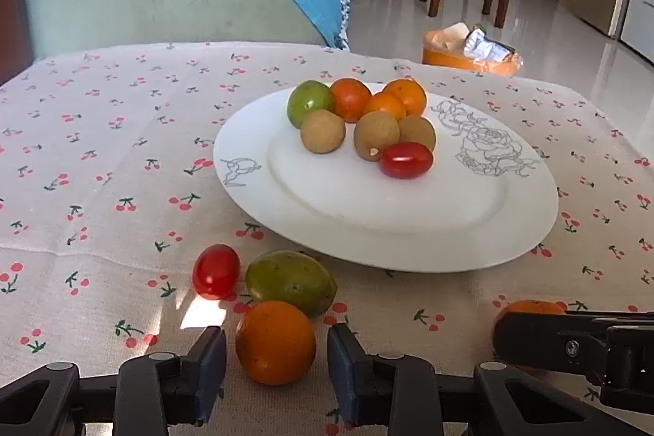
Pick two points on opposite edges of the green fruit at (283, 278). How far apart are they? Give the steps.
Real size ≈ 3.7 cm
Opposite edges: (246, 268), (335, 294)
Size in the image = √((335 − 246)² + (294 − 268)²) = 93 px
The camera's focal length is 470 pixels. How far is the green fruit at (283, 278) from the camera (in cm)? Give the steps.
Depth = focal length × real size ÷ size in the image = 470 × 3.7 ÷ 93 = 18.7 cm
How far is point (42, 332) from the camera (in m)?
0.175
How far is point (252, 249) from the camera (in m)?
0.221
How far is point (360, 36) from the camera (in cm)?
171.8
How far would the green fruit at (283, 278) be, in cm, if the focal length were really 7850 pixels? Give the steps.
Depth = focal length × real size ÷ size in the image = 7850 × 3.7 ÷ 93 = 312.3 cm
